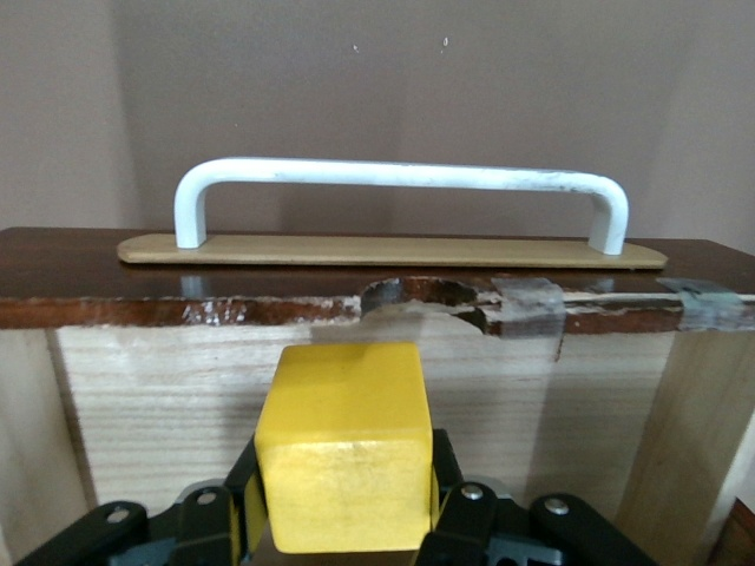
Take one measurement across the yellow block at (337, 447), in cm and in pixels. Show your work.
Actual span ≈ 4.8 cm
Opposite edges: (257, 450), (431, 445)
Apparent span = √((431 − 257)² + (450 − 445)²) = 174 px
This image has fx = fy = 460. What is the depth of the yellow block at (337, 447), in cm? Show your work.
Depth = focal length × actual span ÷ apparent span = 460 × 4.8 ÷ 174 = 12.7 cm
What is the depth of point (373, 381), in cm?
14.7
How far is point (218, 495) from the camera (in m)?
0.114
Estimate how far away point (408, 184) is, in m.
0.159
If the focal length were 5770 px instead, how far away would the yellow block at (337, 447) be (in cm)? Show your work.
Depth = focal length × actual span ÷ apparent span = 5770 × 4.8 ÷ 174 = 159.2 cm
